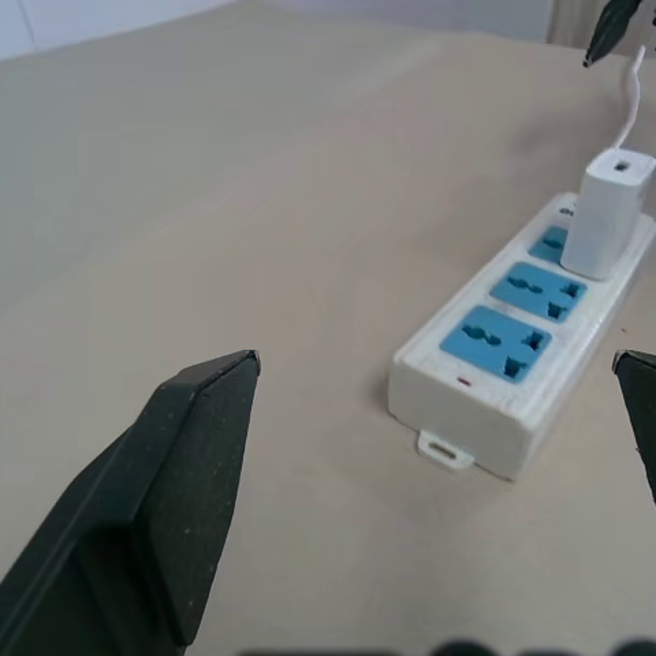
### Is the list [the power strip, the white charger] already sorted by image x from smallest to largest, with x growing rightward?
Yes.

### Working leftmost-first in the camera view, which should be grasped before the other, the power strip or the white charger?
The power strip.

